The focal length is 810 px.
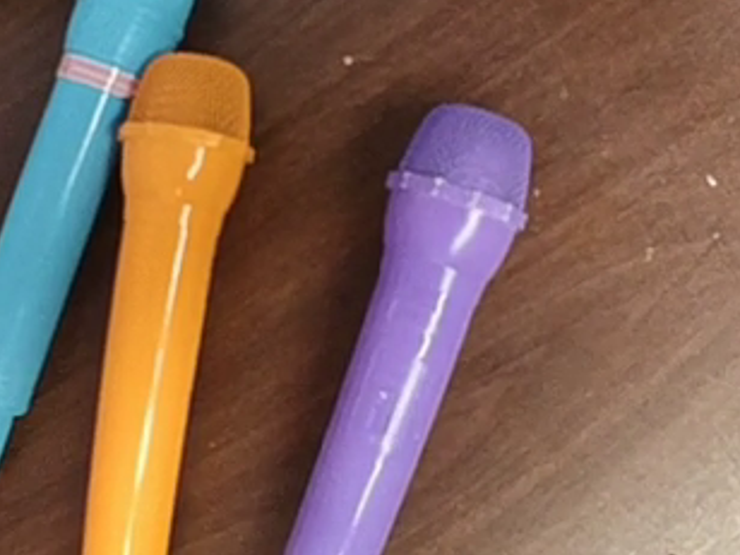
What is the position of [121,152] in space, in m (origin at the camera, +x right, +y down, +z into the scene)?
(-0.094, -0.047, 0.293)

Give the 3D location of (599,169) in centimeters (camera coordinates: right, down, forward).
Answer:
(8.9, -4.1, 30.3)

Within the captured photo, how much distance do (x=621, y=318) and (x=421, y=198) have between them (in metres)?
0.096

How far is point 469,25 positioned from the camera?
0.312 meters

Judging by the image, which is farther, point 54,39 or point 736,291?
point 54,39

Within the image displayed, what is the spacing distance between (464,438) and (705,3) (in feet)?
0.660

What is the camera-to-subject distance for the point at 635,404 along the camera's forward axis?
294mm

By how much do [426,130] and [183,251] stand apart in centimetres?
9.3

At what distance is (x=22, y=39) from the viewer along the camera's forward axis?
32.6cm

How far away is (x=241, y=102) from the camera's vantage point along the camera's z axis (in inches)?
11.16

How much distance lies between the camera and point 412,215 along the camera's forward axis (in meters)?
0.264

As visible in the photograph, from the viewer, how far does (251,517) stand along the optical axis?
0.301 meters

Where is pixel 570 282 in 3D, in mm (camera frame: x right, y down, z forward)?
(76, 2, 300)

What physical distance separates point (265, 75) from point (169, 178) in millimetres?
71

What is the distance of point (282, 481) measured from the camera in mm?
301

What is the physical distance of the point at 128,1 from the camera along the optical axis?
0.921 ft

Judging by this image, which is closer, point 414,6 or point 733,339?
point 733,339

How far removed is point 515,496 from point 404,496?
41 mm

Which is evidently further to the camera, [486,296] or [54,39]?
[54,39]

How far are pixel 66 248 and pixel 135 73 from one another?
71 millimetres

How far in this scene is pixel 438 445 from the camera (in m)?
0.298
